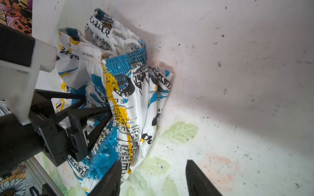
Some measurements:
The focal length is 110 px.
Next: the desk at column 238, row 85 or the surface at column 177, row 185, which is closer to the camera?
desk at column 238, row 85
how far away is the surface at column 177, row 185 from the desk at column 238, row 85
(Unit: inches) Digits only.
5.9
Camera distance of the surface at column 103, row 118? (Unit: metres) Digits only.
0.186
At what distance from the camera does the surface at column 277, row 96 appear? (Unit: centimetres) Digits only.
11.0
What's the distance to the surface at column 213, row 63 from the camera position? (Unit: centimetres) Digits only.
13.4
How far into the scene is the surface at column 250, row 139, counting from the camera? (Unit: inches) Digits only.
4.8
